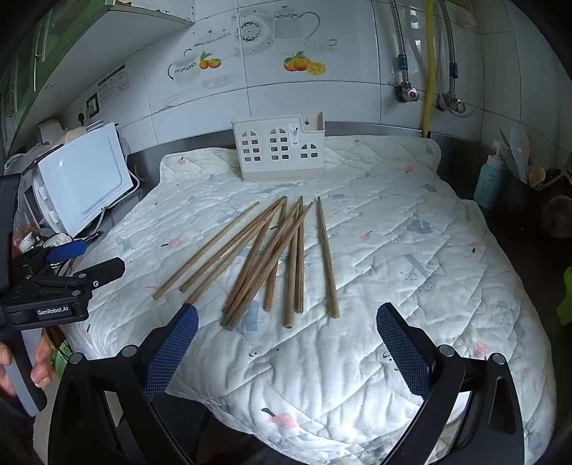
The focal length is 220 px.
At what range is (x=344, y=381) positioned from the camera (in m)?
0.15

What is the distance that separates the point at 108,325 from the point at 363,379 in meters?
0.29

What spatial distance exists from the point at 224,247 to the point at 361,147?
398 millimetres

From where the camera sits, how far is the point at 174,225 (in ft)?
1.19

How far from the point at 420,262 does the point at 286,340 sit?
0.618 feet

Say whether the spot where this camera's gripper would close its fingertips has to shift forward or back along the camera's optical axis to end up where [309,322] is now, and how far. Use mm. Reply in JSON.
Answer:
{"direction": "forward", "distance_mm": 71}

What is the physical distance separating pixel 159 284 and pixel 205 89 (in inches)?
20.21

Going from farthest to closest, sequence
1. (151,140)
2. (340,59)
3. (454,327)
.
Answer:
(151,140), (340,59), (454,327)

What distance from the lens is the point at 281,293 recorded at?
231 mm

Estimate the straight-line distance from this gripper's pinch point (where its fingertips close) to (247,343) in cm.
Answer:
8.7

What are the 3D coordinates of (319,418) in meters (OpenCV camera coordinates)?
(0.027, 0.139, 0.133)

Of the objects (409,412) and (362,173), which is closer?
(409,412)

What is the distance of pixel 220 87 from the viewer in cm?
45.3

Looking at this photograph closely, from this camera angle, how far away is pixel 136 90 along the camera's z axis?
0.45 meters

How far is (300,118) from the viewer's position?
15.23 inches

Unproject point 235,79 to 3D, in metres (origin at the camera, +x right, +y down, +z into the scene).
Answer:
(-0.128, -0.419, 0.437)

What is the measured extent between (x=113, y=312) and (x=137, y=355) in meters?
0.24

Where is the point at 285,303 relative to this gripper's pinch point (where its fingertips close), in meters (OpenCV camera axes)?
(-0.001, 0.025, 0.091)

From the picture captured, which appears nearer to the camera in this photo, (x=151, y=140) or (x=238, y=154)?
(x=238, y=154)

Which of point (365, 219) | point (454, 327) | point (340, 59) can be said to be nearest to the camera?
point (454, 327)

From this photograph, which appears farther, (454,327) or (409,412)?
(454,327)

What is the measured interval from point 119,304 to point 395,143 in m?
0.63

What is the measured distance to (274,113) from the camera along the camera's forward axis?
1.606 ft

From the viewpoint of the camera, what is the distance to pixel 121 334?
0.19 meters

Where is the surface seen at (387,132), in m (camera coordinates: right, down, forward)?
(0.250, -0.271, 0.448)

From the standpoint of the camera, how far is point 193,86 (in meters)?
0.45

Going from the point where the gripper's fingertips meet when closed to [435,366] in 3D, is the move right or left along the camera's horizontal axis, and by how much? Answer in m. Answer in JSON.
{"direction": "right", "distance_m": 0.053}
